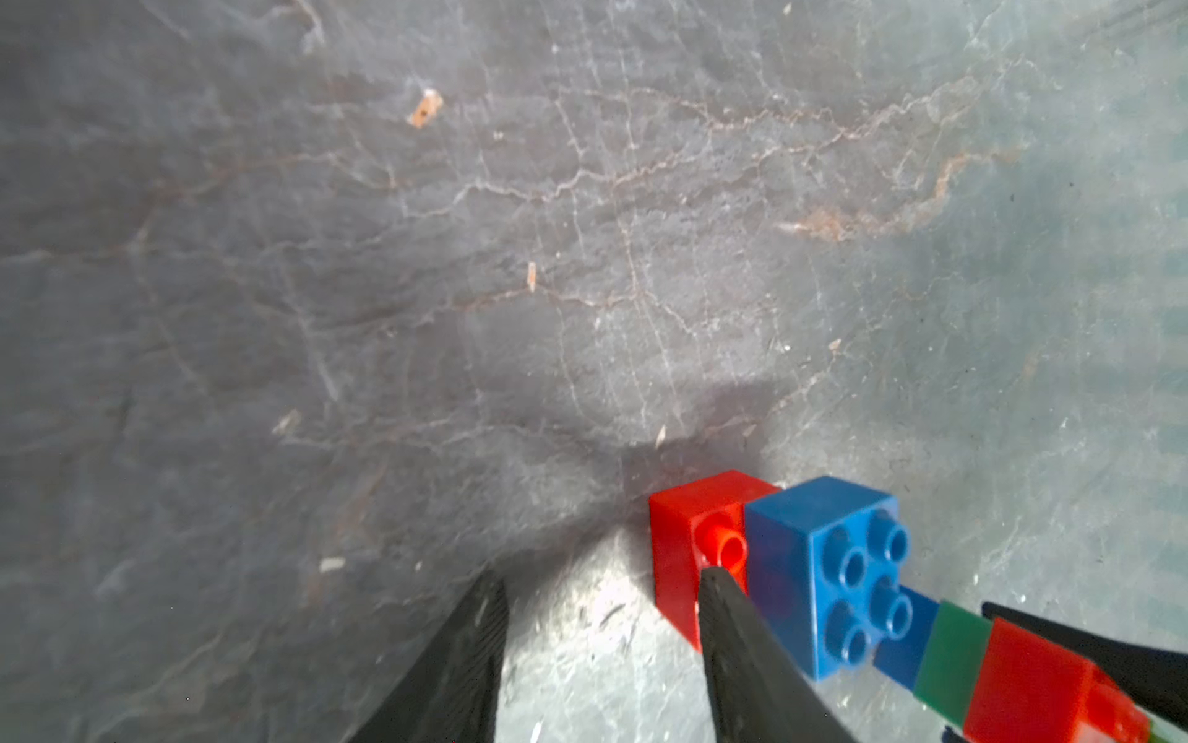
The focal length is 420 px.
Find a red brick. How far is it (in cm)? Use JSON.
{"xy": [675, 547], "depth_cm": 10.6}
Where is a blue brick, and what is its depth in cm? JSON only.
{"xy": [830, 565], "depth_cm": 9.2}
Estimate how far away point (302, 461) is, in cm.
8.1
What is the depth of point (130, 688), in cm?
7.1
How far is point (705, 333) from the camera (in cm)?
12.2
